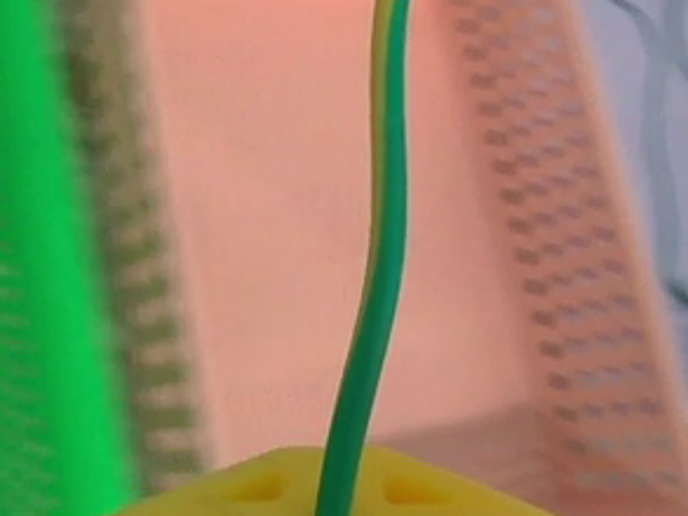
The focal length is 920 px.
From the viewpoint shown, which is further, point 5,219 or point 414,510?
point 5,219

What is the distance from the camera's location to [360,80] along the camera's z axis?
1.441 ft

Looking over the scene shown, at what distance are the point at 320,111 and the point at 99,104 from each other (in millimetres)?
109

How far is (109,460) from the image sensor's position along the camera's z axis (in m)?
0.252

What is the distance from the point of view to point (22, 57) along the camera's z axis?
259 millimetres

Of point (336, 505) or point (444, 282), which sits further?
point (444, 282)

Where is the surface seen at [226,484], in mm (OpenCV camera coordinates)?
(-10, 20, 83)

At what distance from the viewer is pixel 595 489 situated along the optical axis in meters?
0.429

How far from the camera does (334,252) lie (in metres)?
0.413

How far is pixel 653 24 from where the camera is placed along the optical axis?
0.567 m

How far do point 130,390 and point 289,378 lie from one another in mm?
68

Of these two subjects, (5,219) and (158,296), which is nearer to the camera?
(5,219)

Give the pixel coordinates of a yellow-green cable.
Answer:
(381, 57)

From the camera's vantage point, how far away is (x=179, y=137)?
0.385 metres

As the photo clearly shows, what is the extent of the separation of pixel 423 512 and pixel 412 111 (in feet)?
1.266

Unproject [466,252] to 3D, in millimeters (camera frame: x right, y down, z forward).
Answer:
(59, -4, 452)

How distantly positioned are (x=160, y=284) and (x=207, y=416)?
52 millimetres

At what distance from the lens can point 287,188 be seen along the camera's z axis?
40.7 centimetres
